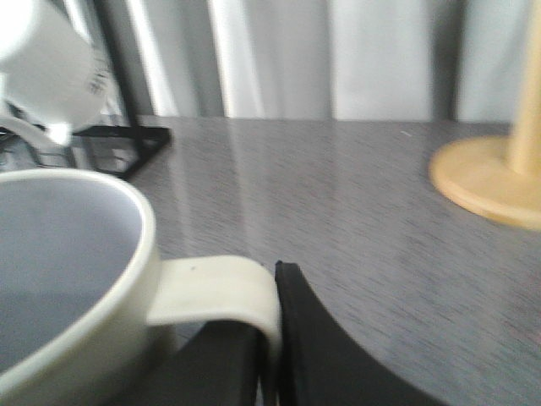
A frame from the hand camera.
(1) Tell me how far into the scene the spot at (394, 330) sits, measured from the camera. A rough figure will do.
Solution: 0.22 meters.
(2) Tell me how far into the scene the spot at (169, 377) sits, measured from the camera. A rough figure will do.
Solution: 0.06 meters.
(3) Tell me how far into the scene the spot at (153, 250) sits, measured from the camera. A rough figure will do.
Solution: 0.08 meters.
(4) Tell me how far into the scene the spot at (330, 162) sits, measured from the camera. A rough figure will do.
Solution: 0.40 meters.
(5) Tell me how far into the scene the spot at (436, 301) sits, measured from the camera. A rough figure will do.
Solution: 0.23 meters.
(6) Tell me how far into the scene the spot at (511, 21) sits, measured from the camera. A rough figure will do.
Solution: 0.39 meters.
